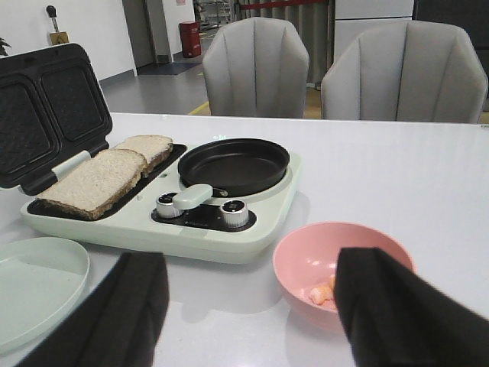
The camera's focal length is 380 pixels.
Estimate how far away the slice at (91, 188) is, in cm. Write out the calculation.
Physical span ≈ 13.2 cm
Endpoints: (62, 210), (140, 154)
Span in pixels = √((140 − 62)² + (210 − 154)²) = 96 px
Depth = focal length × physical span ÷ span in pixels = 380 × 13.2 ÷ 96 = 52.2 cm
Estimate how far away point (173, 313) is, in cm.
39.9
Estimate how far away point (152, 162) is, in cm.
58.0
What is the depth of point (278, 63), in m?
1.75
